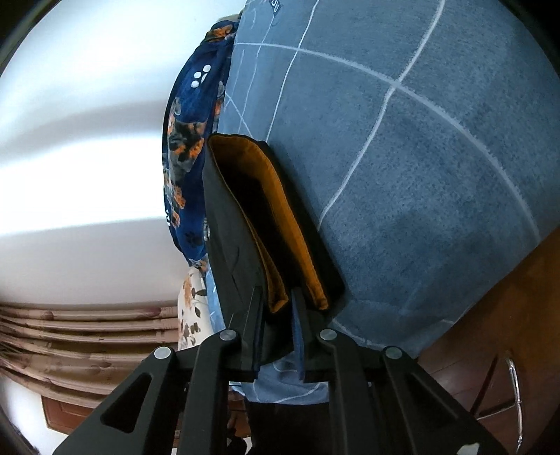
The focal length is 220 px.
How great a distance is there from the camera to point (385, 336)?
9.3cm

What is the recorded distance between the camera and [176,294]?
49.52 inches

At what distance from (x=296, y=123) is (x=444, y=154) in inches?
4.80

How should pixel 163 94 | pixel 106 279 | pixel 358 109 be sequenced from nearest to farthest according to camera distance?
1. pixel 358 109
2. pixel 163 94
3. pixel 106 279

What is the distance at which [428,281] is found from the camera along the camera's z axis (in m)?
0.071

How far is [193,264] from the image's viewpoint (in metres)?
0.794

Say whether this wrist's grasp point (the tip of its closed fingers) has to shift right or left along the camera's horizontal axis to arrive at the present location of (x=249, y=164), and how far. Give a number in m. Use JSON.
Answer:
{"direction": "left", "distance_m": 0.027}

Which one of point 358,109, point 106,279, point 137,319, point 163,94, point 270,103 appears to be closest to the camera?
point 358,109

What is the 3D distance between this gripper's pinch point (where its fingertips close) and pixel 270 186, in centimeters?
8.6

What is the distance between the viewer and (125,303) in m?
1.143

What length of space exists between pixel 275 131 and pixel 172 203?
0.574 metres

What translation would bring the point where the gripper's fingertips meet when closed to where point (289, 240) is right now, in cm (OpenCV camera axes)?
(0.6, -3.5, 1.7)

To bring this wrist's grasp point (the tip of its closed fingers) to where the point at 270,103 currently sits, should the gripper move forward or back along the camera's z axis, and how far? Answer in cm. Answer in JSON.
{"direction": "forward", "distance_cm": 6.6}

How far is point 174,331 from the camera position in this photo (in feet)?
3.759

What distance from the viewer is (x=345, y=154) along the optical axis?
0.359 ft

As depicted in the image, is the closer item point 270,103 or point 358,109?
point 358,109

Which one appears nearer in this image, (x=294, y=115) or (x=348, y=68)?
(x=348, y=68)

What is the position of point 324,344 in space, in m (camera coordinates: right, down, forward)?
(0.017, 0.040, 0.072)

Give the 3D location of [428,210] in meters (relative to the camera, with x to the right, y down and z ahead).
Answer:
(0.058, -0.011, 0.068)

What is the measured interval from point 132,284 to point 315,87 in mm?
1336

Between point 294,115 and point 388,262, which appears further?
point 294,115

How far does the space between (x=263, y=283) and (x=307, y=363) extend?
59mm

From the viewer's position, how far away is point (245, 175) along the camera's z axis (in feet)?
0.613

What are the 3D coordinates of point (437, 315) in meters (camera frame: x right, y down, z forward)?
(0.068, 0.034, 0.070)

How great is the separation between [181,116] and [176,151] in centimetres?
9.5

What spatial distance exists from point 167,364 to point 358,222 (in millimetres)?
107

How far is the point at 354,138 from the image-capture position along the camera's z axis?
0.332 feet
